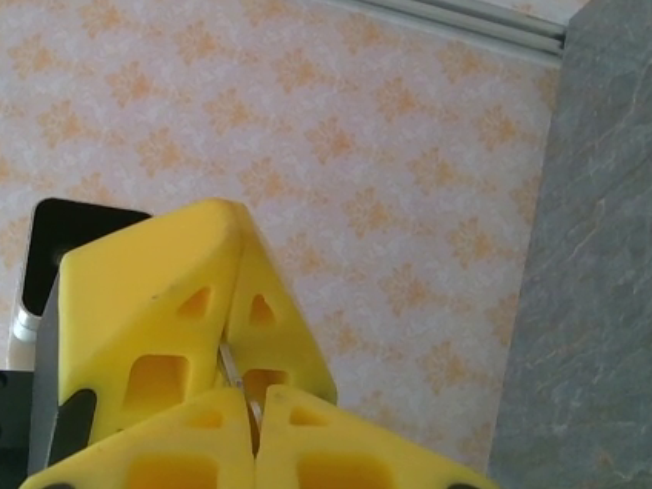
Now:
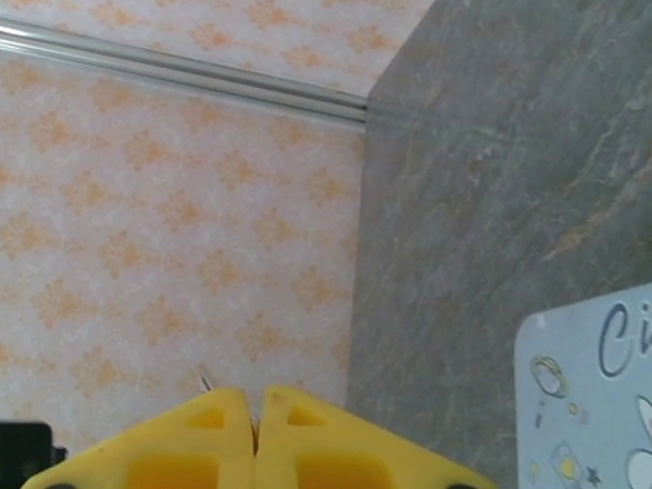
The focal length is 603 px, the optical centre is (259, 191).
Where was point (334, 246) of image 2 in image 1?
[502, 197]
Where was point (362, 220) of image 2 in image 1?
[547, 172]
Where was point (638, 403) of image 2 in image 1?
out of view
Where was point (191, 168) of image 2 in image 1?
[346, 94]
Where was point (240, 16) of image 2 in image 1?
out of view
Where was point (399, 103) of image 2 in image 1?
[621, 33]
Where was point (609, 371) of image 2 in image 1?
out of view
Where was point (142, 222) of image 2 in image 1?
[288, 149]
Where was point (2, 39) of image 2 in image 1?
out of view
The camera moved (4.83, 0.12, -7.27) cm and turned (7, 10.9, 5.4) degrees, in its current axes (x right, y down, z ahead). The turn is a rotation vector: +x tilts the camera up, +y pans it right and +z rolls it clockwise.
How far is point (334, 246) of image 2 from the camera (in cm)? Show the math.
Same point in image 1: (502, 197)
Lens distortion: small
Corrected for the turn = (502, 197) rotated by (-7, -10.9, -5.4) degrees = (381, 252)
Disparity in x = 381 - 334 = 47 px
Pixels from centre = 381 - 259 = 122 px
Depth = (focal length × move right - pixels from centre × move ahead) / disparity = (603 × 4.83 - 122 × (-7.27)) / 47 = (2912.49 - (-886.94)) / 47 = 3799.43 / 47 = 80.8 cm
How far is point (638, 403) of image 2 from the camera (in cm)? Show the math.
Same point in image 1: out of view, so can't triangulate
Depth by eye ≈ 17.5 cm
